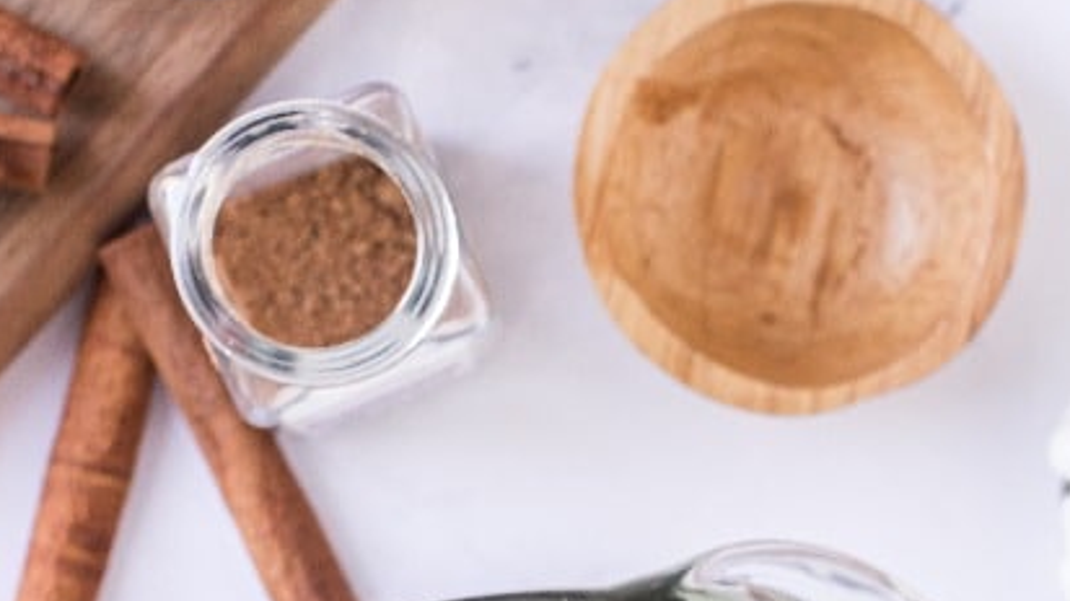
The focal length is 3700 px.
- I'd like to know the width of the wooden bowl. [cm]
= 7.7
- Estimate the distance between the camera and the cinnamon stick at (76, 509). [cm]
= 64.0
